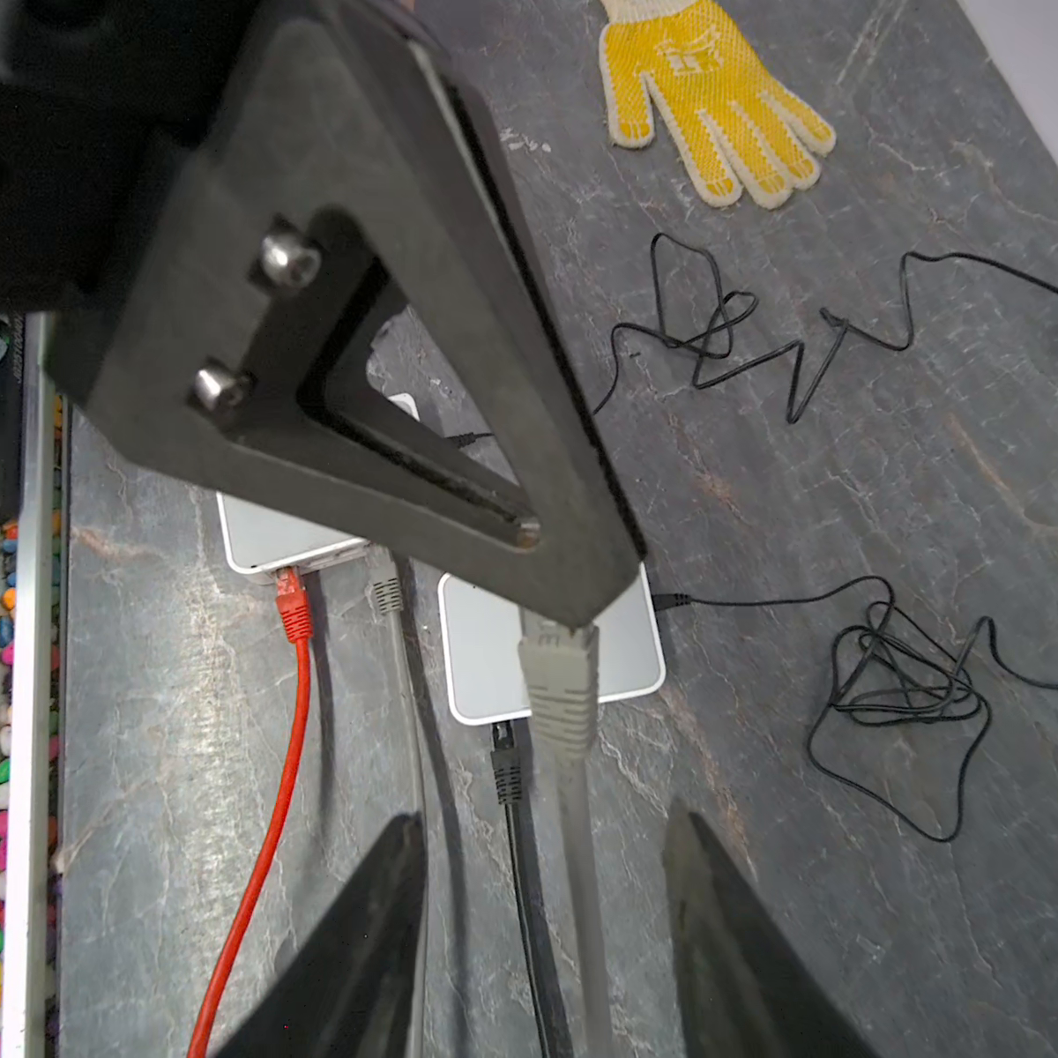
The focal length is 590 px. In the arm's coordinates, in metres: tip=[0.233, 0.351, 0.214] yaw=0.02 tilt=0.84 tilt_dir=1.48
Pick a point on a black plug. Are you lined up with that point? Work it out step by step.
Black plug: at (505, 761)
Going straight down, the gripper lands at: (490, 783)
Gap right in the image ≈ 0.007 m
Gap up in the image ≈ 0.010 m
Image right, in the arm's axes = (cos(yaw), sin(yaw)) = (cos(0.02), sin(0.02)) = (1.000, 0.020)
Image up, in the arm's axes = (-sin(yaw), cos(yaw)) = (-0.020, 1.000)
Move = gap right · image right + gap up · image up = 0.007 · (1.000, 0.020) + 0.010 · (-0.020, 1.000) = (0.007, 0.010) m
Target = tip + move = (0.233, 0.351) + (0.007, 0.010) = (0.240, 0.361) m
Length of the move = √(0.007² + 0.010²) = 0.012 m
Lined up (within 0.02 m)? 0.012 < 0.02, so yes
